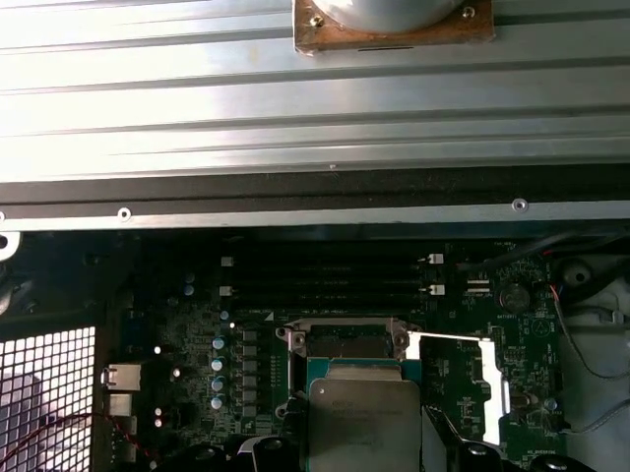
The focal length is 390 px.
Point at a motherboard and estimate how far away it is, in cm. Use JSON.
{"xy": [218, 305], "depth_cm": 28.7}
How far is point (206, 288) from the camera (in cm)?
28.8
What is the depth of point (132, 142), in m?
0.320
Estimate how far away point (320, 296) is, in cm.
28.1
